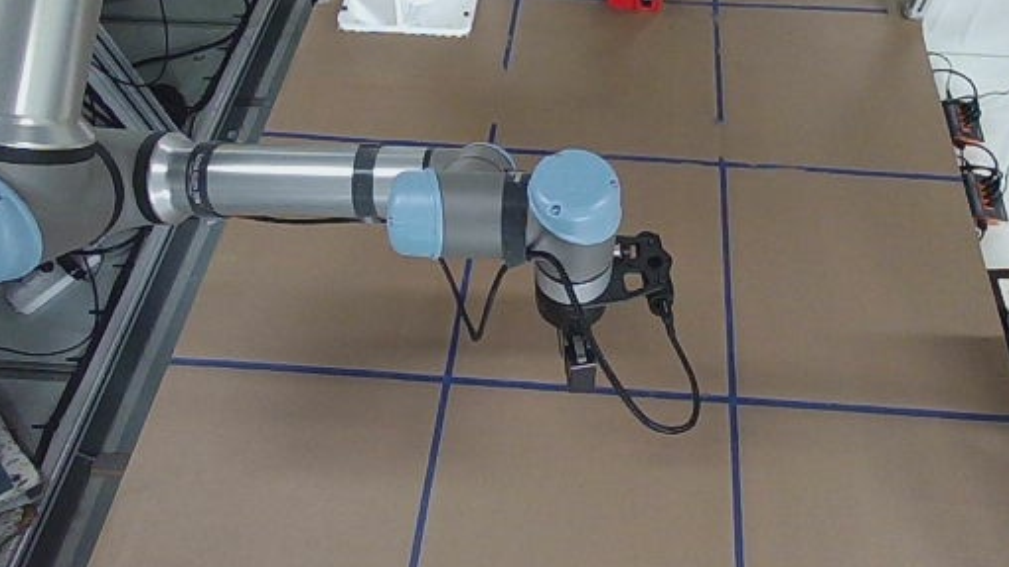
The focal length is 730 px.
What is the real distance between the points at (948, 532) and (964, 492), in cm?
5.6
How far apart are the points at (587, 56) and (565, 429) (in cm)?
69.8
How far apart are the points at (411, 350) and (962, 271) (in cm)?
84.0
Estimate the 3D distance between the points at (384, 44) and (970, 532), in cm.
121.8
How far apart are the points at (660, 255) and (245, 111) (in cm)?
206.2
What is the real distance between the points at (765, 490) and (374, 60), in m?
0.993
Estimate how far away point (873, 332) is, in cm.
106.6
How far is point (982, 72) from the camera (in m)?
1.500
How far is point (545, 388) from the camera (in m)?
1.019
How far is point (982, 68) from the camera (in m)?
1.508
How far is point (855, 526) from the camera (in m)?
0.916
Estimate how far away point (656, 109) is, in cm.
131.0
